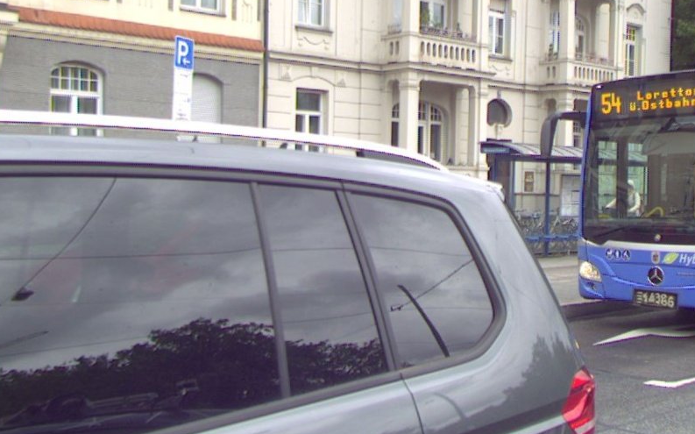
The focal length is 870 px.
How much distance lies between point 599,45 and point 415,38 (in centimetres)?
1073

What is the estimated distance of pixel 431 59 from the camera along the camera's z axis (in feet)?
84.8

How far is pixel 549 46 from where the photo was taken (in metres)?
30.9

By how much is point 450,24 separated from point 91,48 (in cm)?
1227

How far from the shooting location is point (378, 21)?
2605cm

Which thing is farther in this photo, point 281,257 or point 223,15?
point 223,15

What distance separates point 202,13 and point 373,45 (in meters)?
5.80

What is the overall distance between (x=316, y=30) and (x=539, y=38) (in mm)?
9920

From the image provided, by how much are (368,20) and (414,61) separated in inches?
76.8

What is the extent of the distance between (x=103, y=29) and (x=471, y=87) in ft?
38.9

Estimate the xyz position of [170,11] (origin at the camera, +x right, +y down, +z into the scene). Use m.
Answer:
(-4.43, -4.94, 21.68)

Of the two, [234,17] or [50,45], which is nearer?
[50,45]

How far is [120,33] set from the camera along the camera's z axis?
818 inches

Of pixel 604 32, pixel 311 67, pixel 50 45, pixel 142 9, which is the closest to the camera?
pixel 50 45

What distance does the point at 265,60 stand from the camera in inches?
927

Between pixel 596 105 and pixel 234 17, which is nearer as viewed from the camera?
pixel 596 105

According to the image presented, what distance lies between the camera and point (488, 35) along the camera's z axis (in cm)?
2738

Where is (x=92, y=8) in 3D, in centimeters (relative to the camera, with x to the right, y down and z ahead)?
(-598, -473, 2041)

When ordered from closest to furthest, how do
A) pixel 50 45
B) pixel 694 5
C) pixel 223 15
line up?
pixel 50 45, pixel 223 15, pixel 694 5

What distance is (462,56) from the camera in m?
26.7

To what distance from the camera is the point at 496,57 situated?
29537 mm

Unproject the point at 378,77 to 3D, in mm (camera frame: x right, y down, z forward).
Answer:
(925, -4039, 26122)

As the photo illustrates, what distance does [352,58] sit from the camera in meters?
25.5
